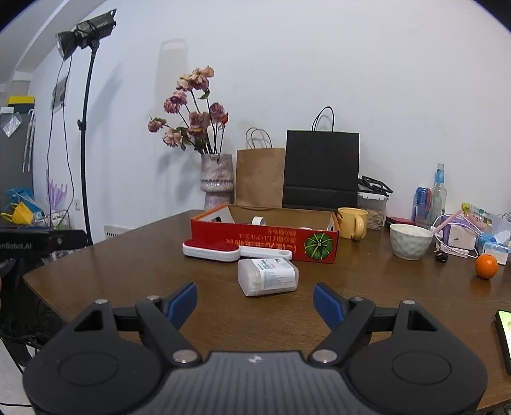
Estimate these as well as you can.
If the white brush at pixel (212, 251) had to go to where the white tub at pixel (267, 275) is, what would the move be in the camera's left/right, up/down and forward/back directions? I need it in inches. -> 4.1 in right, 1.1 in down, 4.8 in back
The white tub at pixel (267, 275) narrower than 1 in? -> No
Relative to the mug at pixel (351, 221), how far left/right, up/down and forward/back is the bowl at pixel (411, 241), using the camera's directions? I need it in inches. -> 3.4 in right, 1.9 in down, 6.9 in back
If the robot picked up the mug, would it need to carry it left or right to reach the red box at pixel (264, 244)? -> Left
